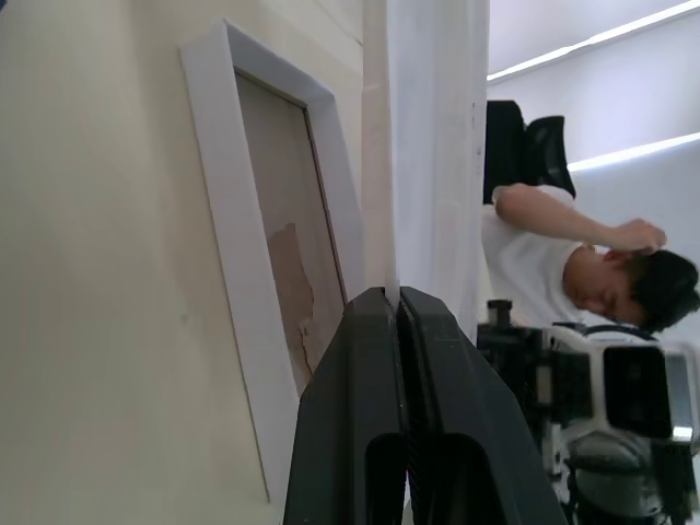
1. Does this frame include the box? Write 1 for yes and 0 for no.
1
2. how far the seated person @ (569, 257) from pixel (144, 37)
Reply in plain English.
Best guess: 106.8cm.
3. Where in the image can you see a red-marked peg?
I can't find the red-marked peg in this picture.
